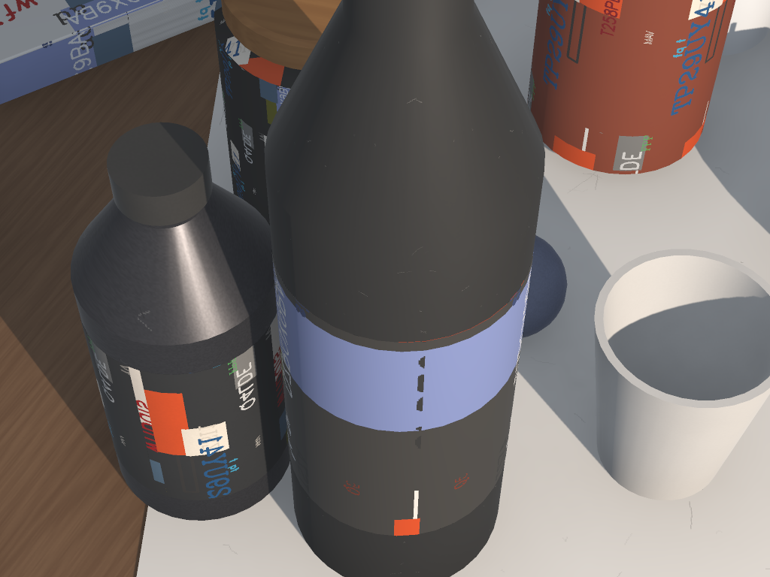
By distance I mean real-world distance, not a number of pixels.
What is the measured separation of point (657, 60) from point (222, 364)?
22.9 centimetres

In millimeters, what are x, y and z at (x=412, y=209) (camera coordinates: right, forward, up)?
(7, 367, 20)

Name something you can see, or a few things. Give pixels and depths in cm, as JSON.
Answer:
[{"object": "bottle", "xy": [183, 329], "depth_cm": 44.9}]

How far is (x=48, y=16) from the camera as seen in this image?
0.668 meters

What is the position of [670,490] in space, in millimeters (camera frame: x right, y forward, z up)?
(104, 536, -74)

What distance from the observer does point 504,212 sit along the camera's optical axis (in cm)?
37.9

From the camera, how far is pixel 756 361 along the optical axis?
51.9 cm

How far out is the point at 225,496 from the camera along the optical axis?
1.730 feet

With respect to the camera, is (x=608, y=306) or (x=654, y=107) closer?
(x=608, y=306)

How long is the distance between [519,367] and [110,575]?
17.6 centimetres

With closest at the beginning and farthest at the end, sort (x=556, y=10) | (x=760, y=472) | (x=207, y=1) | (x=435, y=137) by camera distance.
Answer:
(x=435, y=137), (x=760, y=472), (x=556, y=10), (x=207, y=1)

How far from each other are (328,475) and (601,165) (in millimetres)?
226

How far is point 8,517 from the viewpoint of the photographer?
0.539 m

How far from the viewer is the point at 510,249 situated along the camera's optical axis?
1.281ft

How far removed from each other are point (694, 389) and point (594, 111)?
0.419 feet

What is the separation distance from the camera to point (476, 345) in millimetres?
414

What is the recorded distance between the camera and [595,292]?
0.603 metres

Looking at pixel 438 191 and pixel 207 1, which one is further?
pixel 207 1
